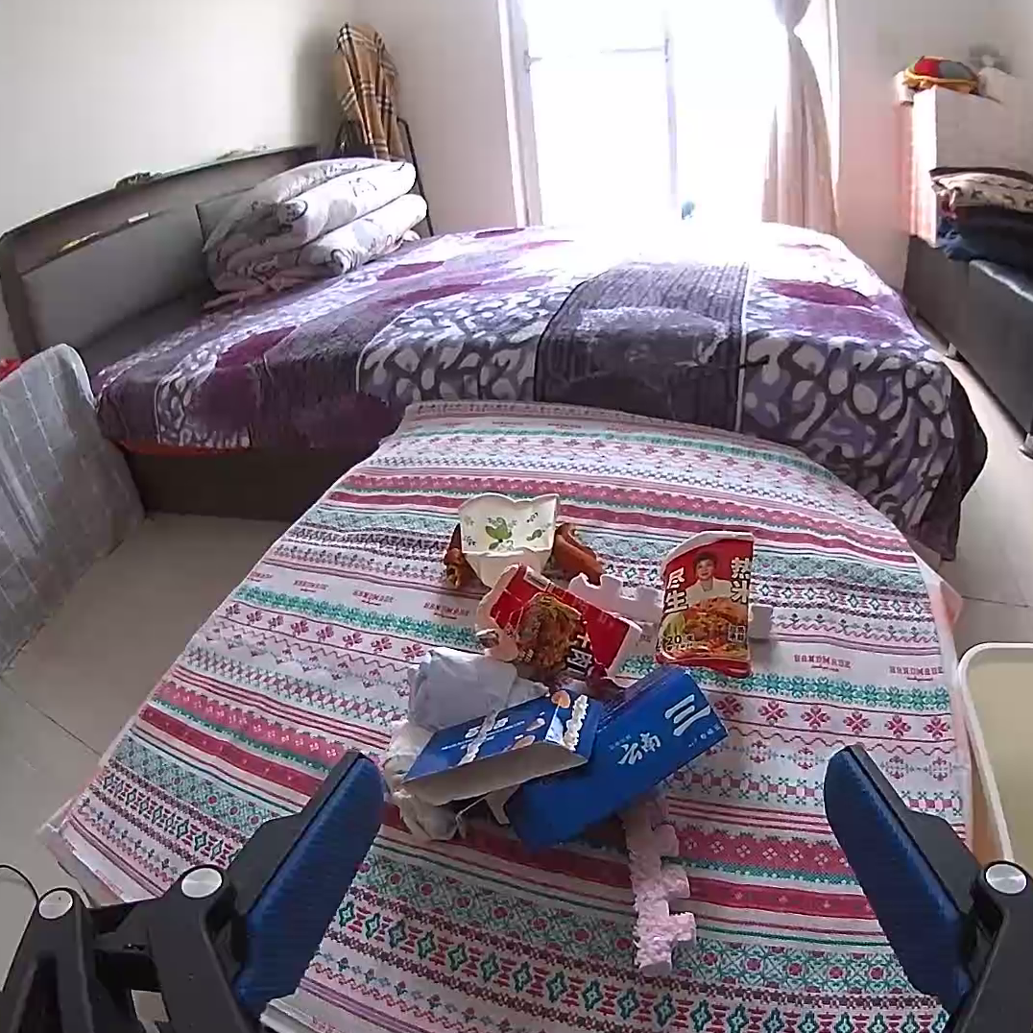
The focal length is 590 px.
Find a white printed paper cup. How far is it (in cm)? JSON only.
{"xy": [505, 529], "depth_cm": 48.0}
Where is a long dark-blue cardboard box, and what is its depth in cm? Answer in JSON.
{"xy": [625, 757], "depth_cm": 28.8}
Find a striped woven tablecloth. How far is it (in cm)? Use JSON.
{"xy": [521, 981], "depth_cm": 24.7}
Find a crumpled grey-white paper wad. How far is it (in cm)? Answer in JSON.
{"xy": [461, 685], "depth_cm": 33.7}
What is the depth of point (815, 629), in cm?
41.4
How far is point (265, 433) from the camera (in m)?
0.88
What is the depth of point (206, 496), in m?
1.06
